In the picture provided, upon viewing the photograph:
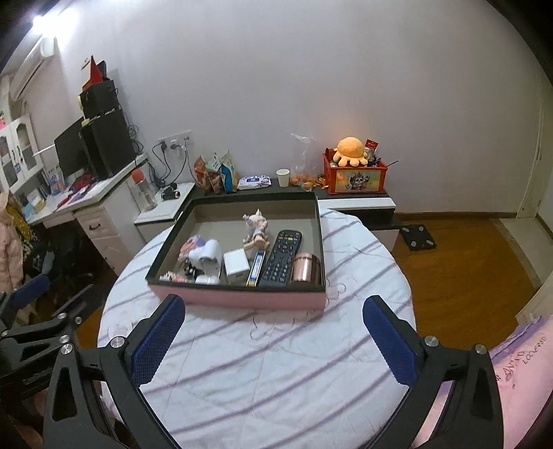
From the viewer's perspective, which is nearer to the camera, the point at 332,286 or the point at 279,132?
the point at 332,286

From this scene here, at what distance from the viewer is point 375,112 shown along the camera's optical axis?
97.7cm

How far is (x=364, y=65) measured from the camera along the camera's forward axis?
2.642 feet

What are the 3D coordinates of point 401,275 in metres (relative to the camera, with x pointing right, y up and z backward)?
(0.227, -0.068, -0.320)

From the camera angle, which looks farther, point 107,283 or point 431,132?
point 107,283

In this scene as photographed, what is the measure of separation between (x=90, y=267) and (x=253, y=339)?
2.037 meters

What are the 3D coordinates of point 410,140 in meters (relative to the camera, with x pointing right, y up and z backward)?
(0.883, 0.623, -1.056)

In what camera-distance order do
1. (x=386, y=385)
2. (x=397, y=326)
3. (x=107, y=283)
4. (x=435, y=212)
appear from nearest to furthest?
(x=397, y=326) < (x=386, y=385) < (x=107, y=283) < (x=435, y=212)

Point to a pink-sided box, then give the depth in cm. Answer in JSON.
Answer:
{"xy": [241, 298], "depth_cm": 29.1}

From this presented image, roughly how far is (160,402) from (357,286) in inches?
13.56

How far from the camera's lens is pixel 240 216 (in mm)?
477

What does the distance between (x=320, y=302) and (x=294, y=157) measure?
102.6 centimetres

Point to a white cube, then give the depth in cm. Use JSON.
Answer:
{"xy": [236, 263], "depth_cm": 34.9}

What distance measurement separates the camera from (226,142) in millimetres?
1160

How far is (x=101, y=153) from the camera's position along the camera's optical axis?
0.821m

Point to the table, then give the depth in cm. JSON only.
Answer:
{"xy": [276, 362], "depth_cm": 24.2}

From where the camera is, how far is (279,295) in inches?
10.81

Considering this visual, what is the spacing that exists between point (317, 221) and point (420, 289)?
1.062 meters

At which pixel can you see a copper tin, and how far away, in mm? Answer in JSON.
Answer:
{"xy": [307, 267], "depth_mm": 301}

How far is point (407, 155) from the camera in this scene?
112.8cm

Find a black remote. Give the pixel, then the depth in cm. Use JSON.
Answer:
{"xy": [282, 258], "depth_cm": 35.6}

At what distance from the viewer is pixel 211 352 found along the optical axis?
25.9 cm
